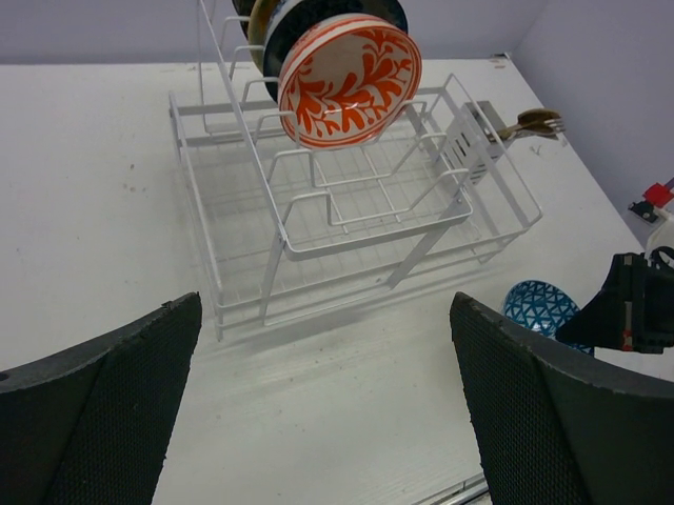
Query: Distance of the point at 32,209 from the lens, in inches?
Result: ~19.4 inches
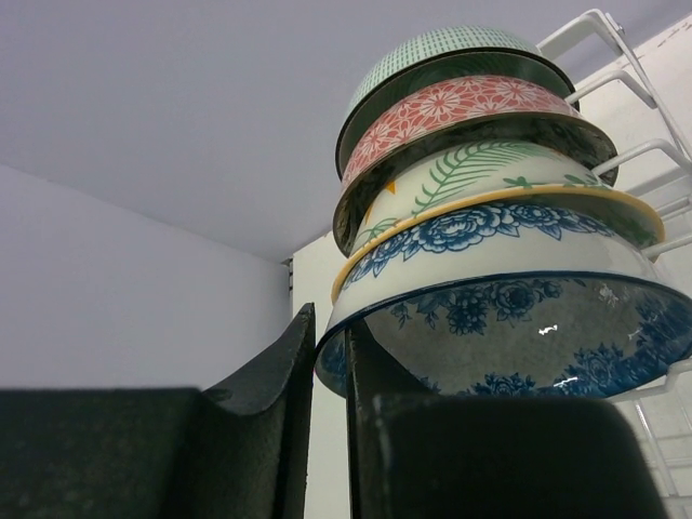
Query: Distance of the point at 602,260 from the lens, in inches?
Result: ~4.1 inches
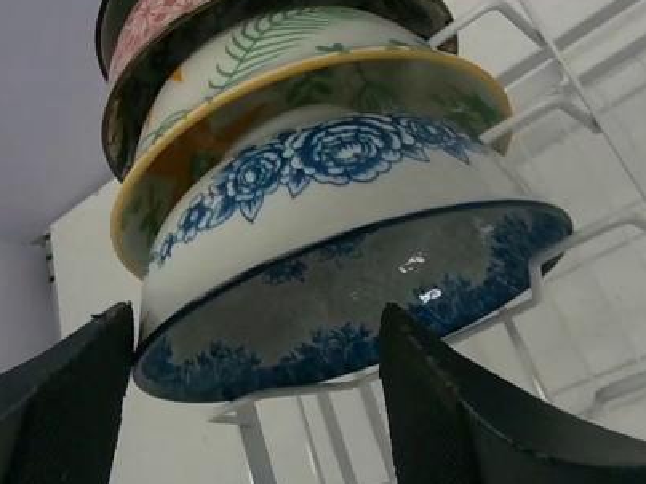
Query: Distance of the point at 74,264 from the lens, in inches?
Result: ~27.5 inches
